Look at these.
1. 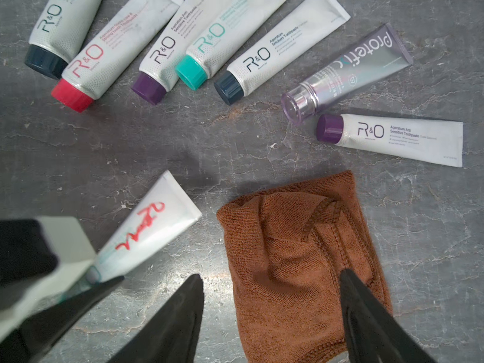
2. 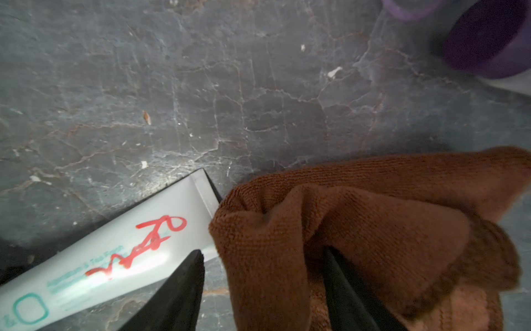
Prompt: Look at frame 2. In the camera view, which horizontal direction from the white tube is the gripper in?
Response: right

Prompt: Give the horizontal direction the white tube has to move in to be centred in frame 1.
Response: left

